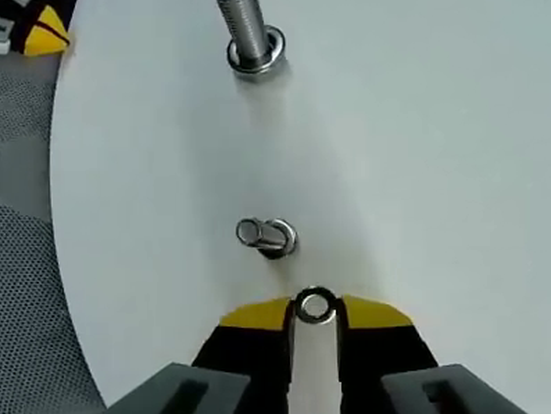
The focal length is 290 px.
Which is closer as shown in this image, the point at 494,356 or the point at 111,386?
the point at 494,356

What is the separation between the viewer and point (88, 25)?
225mm

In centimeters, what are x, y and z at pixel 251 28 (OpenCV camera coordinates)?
(-1.4, -9.1, 13.1)

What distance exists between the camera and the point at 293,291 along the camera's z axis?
5.86 inches

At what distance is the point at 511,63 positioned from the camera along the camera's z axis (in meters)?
0.145

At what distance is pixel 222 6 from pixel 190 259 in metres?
0.135

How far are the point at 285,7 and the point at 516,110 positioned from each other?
0.185m

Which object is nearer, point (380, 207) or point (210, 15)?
point (380, 207)

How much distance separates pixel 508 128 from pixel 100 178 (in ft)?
0.917

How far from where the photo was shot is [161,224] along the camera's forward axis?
16.7 centimetres

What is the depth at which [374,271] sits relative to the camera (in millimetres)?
144

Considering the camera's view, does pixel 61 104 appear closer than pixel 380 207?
No

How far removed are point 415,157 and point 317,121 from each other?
0.198ft

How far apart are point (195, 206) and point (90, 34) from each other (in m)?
0.233

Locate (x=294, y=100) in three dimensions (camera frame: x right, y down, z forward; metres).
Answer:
(0.011, -0.063, 0.166)

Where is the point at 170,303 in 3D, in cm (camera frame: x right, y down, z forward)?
(-6.2, 5.8, 15.9)

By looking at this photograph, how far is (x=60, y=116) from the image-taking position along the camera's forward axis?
8.02 inches

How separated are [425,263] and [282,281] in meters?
0.076

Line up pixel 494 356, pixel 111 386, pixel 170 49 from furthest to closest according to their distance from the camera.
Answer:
pixel 170 49, pixel 111 386, pixel 494 356

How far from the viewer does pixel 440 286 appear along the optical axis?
5.35 inches

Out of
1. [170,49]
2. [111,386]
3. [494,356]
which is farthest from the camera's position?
[170,49]

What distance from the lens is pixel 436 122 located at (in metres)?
0.149

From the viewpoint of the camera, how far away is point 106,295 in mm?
167
